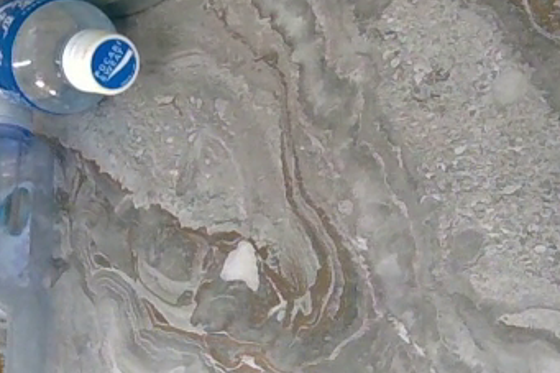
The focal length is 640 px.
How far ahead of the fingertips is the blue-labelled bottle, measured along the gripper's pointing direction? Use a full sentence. Counting only the direction the gripper points, the blue-labelled bottle is ahead of the jaw tips by 219 mm.
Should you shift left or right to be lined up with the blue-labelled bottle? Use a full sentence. To reach the blue-labelled bottle, the hand has to go left.
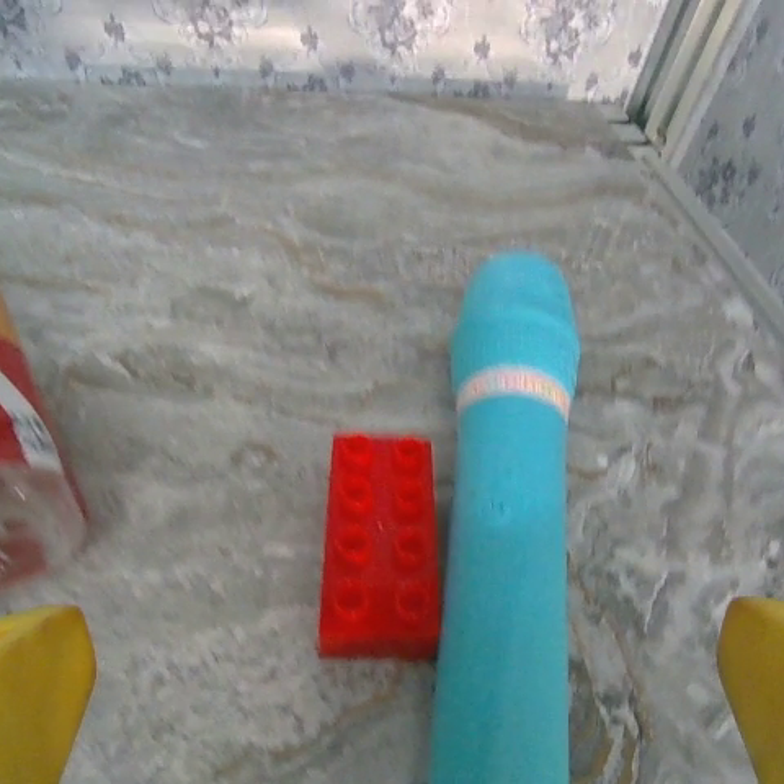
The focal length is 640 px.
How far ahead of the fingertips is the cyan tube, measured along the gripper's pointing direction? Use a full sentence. Counting only the direction the gripper points, the cyan tube is ahead of the jaw tips by 70 mm.
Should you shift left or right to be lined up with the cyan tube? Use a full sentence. To reach the cyan tube, the hand has to go right.
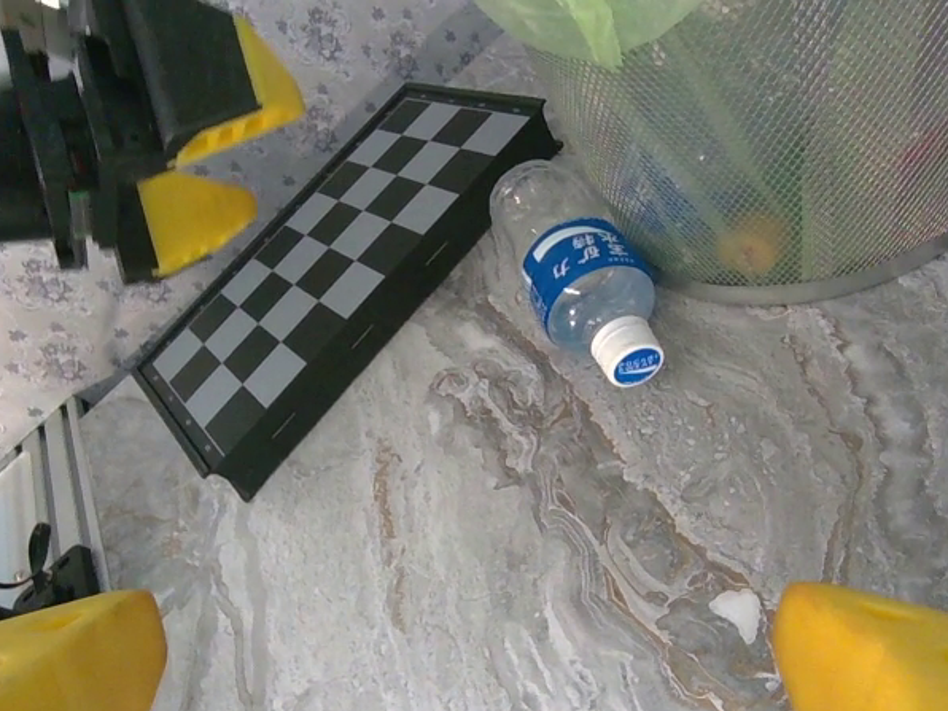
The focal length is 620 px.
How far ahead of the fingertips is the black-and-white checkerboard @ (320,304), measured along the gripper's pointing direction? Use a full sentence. Counting only the direction the gripper points, the black-and-white checkerboard is ahead of the jaw tips by 354 mm.
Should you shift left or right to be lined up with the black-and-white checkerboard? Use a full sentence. To reach the black-and-white checkerboard, the hand has to go left.
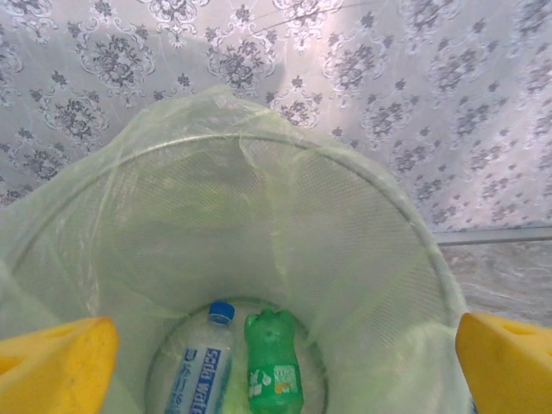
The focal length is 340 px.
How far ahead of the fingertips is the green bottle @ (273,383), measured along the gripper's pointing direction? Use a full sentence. Counting only the direction the gripper points, the green bottle @ (273,383) is ahead of the jaw tips by 172 mm.
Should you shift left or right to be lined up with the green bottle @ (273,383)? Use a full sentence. To reach the green bottle @ (273,383), the hand has to go left.
